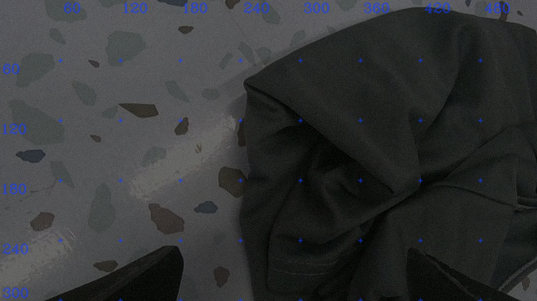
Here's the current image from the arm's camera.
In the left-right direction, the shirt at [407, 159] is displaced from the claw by 55 mm to the right.
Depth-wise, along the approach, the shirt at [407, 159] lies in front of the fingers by 60 mm.
